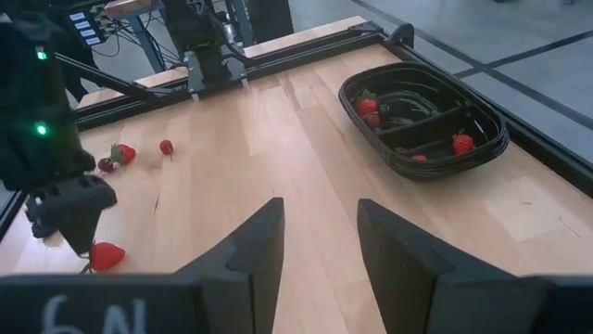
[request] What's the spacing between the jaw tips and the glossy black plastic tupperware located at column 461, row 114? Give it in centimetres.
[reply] 36.9 cm from the fingertips.
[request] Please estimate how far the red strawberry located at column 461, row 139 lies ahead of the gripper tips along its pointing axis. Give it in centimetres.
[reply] The red strawberry located at column 461, row 139: 27.6 cm.
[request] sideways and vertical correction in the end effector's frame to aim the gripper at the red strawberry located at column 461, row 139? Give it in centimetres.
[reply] Go 19.9 cm right and 4.5 cm down.
